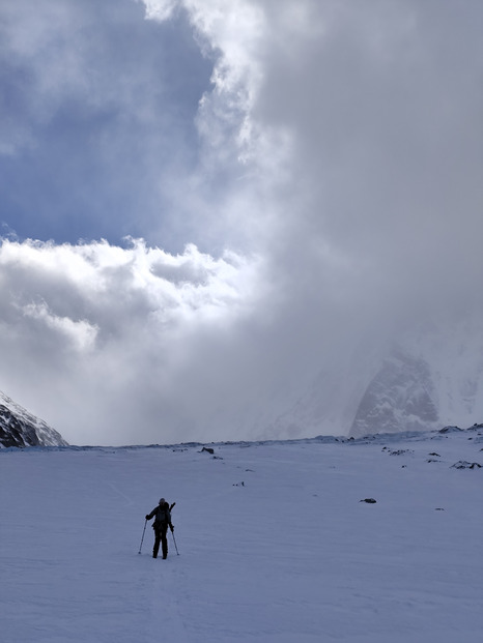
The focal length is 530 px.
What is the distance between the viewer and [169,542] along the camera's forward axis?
1953cm

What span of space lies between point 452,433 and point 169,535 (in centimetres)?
4834

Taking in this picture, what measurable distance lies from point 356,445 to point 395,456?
10.1m

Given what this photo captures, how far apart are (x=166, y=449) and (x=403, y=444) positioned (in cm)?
2359

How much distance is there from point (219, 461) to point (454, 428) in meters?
35.4

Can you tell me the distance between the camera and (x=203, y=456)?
45844 millimetres

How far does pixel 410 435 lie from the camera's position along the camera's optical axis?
62656 mm

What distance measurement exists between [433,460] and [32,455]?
33.0 meters

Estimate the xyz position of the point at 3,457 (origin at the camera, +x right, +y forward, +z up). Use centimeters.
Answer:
(-1931, 4341, -1102)

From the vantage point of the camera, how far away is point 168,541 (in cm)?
1977

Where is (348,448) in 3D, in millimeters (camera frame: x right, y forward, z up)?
(10052, 50094, -11946)

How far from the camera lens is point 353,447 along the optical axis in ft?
168

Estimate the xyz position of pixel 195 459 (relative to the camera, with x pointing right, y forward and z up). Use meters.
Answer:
(-3.80, 44.00, -11.35)

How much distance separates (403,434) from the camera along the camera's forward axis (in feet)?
214

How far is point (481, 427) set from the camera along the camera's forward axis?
206 feet

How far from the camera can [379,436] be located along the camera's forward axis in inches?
2625

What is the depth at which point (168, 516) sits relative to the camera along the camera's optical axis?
17094 millimetres
